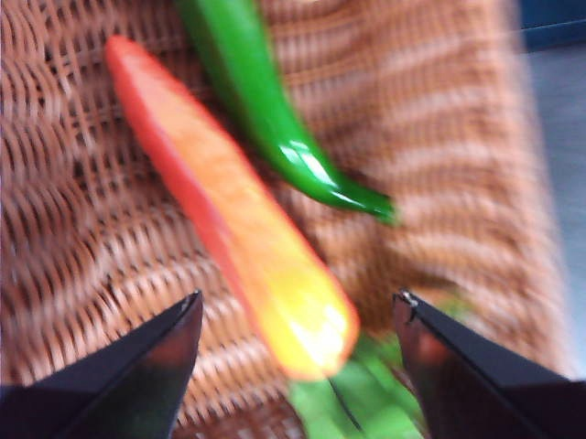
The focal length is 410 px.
Fingertips to the wicker basket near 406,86, what's the distance?

11.1 cm.

Fingertips to the pepper near 298,306, what's the distance?

1.9 cm.

